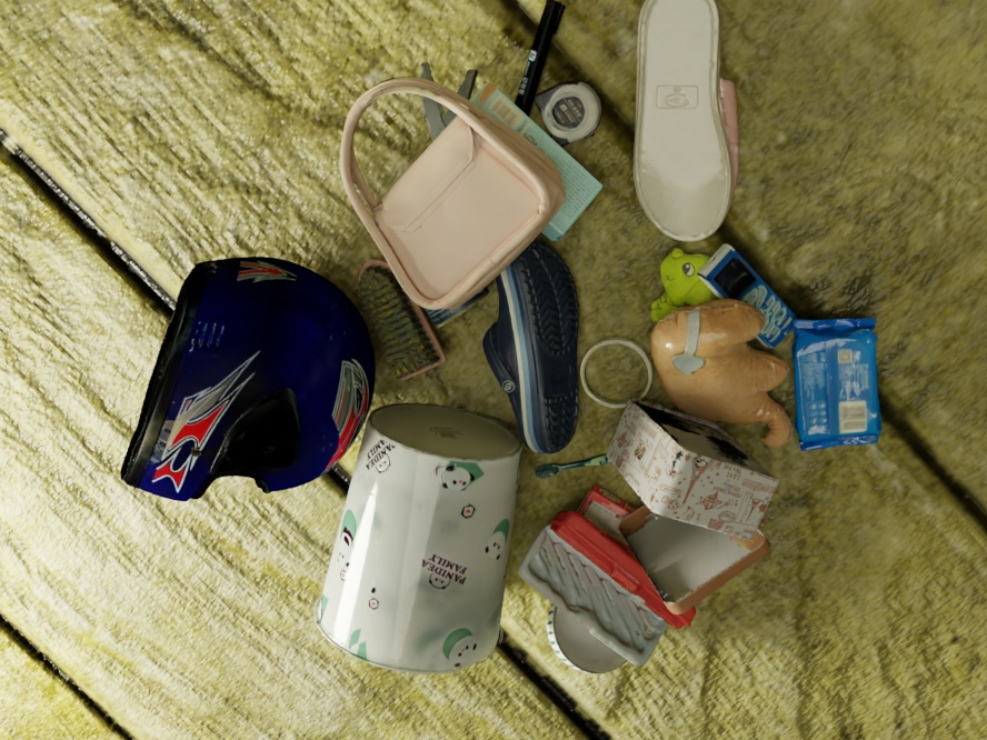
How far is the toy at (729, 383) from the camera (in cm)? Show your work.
Opposite edges: (655, 325), (788, 440)
Actual span across the line of sight ≈ 19.9 cm
Span in pixels = √((788 − 655)² + (440 − 325)²) = 176 px
Focal length ≈ 1020 px
Distance from the camera = focal length × actual span ÷ span in pixels = 1020 × 19.9 ÷ 176 = 115.3 cm
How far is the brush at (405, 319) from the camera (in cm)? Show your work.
Opposite edges: (371, 260), (421, 374)
Actual span across the line of sight ≈ 14.8 cm
Span in pixels = √((421 − 371)² + (374 − 260)²) = 124 px
Distance from the camera = focal length × actual span ÷ span in pixels = 1020 × 14.8 ÷ 124 = 121.7 cm
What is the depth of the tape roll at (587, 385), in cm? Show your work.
Opposite edges: (578, 373), (653, 373)
Actual span across the line of sight ≈ 8.9 cm
Span in pixels = 653 − 578 = 75 px
Distance from the camera = focal length × actual span ÷ span in pixels = 1020 × 8.9 ÷ 75 = 121.0 cm
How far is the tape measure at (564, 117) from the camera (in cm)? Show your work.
Opposite edges: (543, 123), (599, 99)
Actual span across the line of sight ≈ 6.7 cm
Span in pixels = √((599 − 543)² + (123 − 99)²) = 61 px
Distance from the camera = focal length × actual span ÷ span in pixels = 1020 × 6.7 ÷ 61 = 112.0 cm
